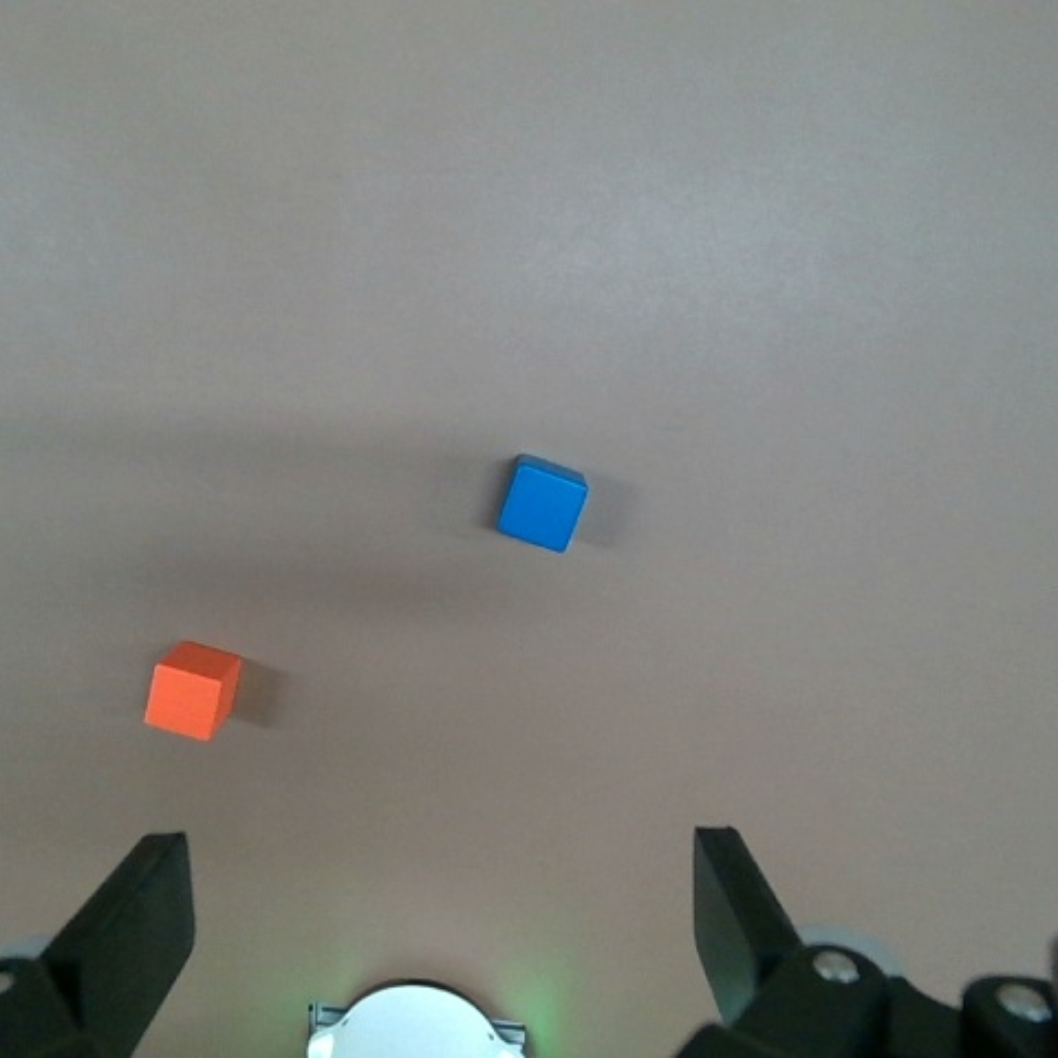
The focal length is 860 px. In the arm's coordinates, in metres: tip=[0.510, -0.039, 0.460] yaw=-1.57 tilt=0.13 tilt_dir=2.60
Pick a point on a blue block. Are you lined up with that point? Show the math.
Blue block: at (545, 501)
Going straight down, the gripper lands at: (517, 482)
Error right in the picture ≈ 0.019 m
Error up in the picture ≈ -0.013 m
Picture right, in the arm's axes = (cos(yaw), sin(yaw)) = (cos(-1.57), sin(-1.57)) = (0.001, -1.000)
Picture up, in the arm's axes = (-sin(yaw), cos(yaw)) = (1.000, 0.001)
Move = error right · picture right + error up · picture up = 0.019 · (0.001, -1.000) + (-0.013) · (1.000, 0.001) = (-0.013, -0.019) m
New position = tip + move = (0.510, -0.039) + (-0.013, -0.019) = (0.497, -0.058) m
Distance to move = √((-0.013)² + (-0.019)²) = 0.023 m
Lined up (within 0.02 m)? 0.023 ≥ 0.02, so no
